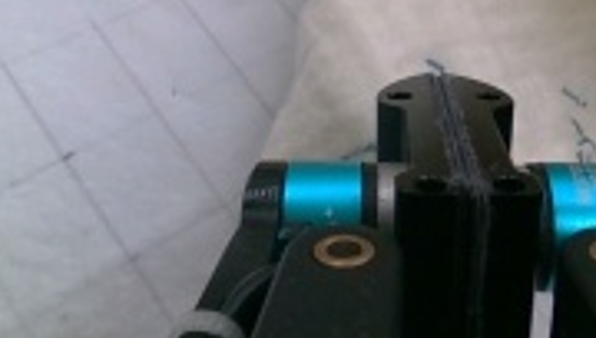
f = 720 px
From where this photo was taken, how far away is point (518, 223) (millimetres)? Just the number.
77
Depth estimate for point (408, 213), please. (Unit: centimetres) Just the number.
7.9
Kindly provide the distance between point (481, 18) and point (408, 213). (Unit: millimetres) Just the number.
93
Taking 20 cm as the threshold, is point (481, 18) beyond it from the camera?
No.
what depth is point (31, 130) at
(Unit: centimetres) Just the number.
14.0
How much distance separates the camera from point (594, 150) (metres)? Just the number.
0.159
